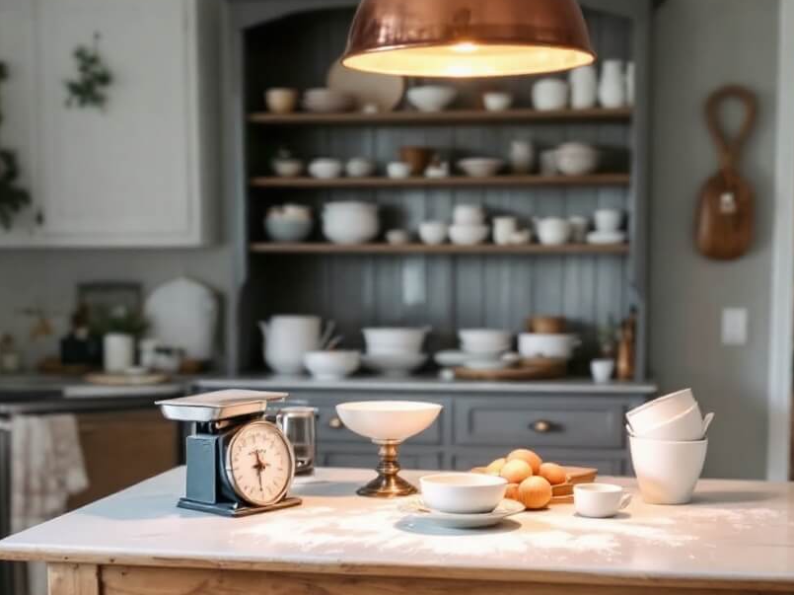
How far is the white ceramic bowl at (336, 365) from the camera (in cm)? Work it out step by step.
Endpoints: (304, 365), (360, 364)
Actual span ≈ 17.9 cm
Apparent span = √((360 − 304)² + (365 − 364)²) = 56 px
Focal length ≈ 1420 px
Depth = focal length × actual span / apparent span = 1420 × 17.9 / 56 = 453.9 cm
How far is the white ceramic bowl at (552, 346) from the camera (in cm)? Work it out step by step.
Endpoints: (517, 343), (579, 344)
Actual span ≈ 19.8 cm
Apparent span = √((579 − 517)² + (344 − 343)²) = 62 px
Depth = focal length × actual span / apparent span = 1420 × 19.8 / 62 = 453.5 cm
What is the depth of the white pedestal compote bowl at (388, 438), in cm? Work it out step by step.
Endpoints: (335, 410), (441, 410)
Actual span ≈ 19.1 cm
Apparent span = 441 − 335 = 106 px
Depth = focal length × actual span / apparent span = 1420 × 19.1 / 106 = 255.9 cm
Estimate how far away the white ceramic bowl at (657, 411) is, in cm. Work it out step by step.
Endpoints: (627, 428), (694, 397)
Actual span ≈ 13.2 cm
Apparent span = √((694 − 627)² + (428 − 397)²) = 74 px
Depth = focal length × actual span / apparent span = 1420 × 13.2 / 74 = 253.3 cm
